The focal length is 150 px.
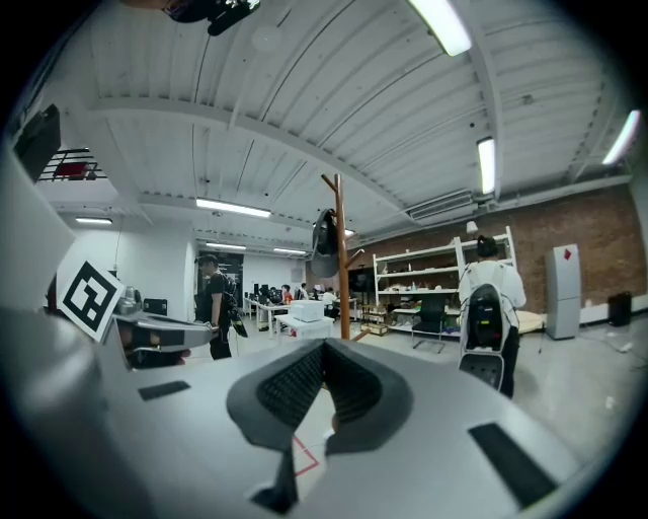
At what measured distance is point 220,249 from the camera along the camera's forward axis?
4827 mm

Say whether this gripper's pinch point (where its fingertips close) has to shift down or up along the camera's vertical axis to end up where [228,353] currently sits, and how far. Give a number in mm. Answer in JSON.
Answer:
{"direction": "down", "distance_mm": 1029}

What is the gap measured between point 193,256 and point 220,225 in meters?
1.527

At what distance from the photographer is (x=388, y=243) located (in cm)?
420.9

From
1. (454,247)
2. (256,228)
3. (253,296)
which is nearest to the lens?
(454,247)

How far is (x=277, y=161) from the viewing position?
1791 millimetres

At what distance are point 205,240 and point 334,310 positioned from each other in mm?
4798

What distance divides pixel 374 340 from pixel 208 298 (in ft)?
9.839

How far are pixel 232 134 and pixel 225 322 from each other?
2.114 meters

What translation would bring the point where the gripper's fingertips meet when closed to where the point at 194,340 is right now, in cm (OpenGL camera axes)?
(-16.0, -4.9, -4.1)

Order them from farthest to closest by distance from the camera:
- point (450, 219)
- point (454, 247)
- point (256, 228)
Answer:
point (256, 228) → point (450, 219) → point (454, 247)

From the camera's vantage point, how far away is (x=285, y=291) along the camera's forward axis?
3983 millimetres

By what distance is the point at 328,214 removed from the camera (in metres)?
0.625

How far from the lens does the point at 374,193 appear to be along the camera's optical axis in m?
2.270

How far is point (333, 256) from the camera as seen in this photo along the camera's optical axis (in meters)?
0.629

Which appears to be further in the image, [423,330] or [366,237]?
[366,237]

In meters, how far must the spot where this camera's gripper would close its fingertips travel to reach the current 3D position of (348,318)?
0.435

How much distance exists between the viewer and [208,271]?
57.59 inches

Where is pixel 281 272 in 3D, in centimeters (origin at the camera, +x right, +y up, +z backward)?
(-157.6, -41.8, -542.0)

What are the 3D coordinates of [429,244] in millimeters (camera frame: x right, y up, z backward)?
(2564, 391, -3323)

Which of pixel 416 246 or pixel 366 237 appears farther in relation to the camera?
pixel 366 237

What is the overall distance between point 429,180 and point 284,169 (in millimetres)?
2361

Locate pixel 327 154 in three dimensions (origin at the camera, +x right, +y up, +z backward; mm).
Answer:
(27, 1327, -1688)

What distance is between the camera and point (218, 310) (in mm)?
1354

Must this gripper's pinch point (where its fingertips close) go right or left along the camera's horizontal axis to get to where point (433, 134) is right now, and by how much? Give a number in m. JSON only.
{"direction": "right", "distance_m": 1.277}

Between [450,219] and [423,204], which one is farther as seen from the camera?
[450,219]

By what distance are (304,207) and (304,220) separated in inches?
26.48
